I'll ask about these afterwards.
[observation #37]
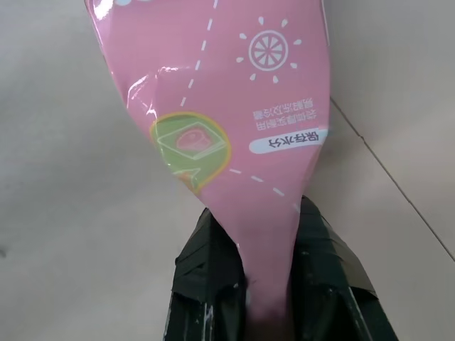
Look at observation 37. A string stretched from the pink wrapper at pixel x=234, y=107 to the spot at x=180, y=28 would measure 2.5 centimetres.
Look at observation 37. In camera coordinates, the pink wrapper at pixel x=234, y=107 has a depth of 7.0 centimetres.
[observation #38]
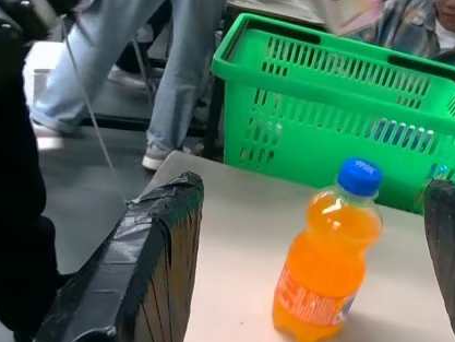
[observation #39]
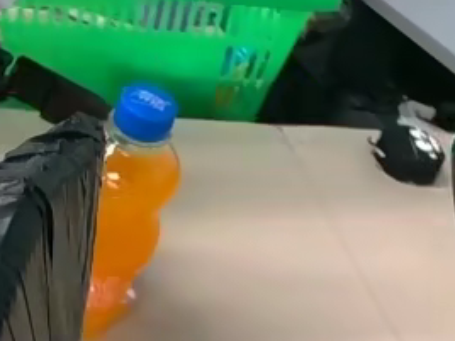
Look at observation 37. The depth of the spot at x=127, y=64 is 7.3 centimetres.
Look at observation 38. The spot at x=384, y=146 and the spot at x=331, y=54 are 26.7 centimetres apart.
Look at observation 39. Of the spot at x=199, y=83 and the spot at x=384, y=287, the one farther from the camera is the spot at x=199, y=83.
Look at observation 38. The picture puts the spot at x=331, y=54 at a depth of 72.8 centimetres.
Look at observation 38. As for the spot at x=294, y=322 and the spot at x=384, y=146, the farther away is the spot at x=384, y=146.
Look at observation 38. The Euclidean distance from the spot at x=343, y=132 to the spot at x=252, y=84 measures 12.9 centimetres.
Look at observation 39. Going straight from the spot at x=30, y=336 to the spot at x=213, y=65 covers 56.1 centimetres.
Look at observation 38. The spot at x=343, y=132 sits 53.0 centimetres from the camera.
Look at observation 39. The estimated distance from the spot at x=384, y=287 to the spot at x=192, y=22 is 28.0 centimetres.
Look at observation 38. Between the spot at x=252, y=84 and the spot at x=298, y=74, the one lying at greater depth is the spot at x=298, y=74.
